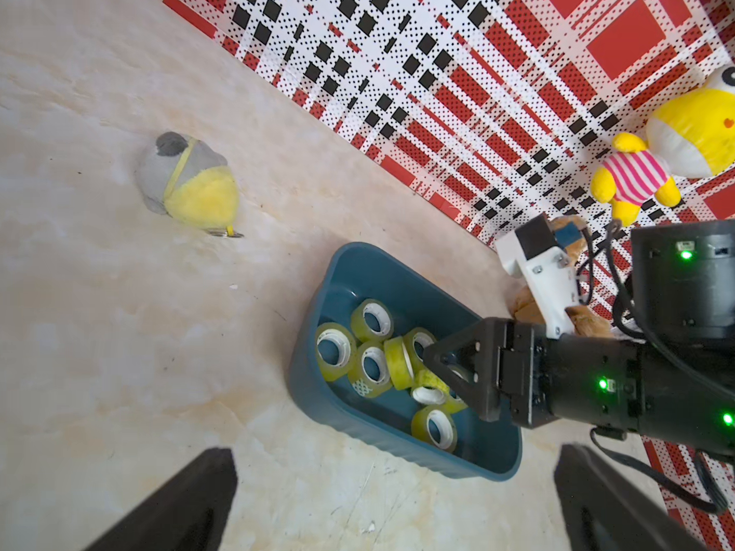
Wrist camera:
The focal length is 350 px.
Q1. how far away is the yellowish tape roll at (x=332, y=332) from the camera in this shot
A1. approx. 33.7 centimetres

Q2. left or right for the yellowish tape roll at (x=332, y=332)
A2. left

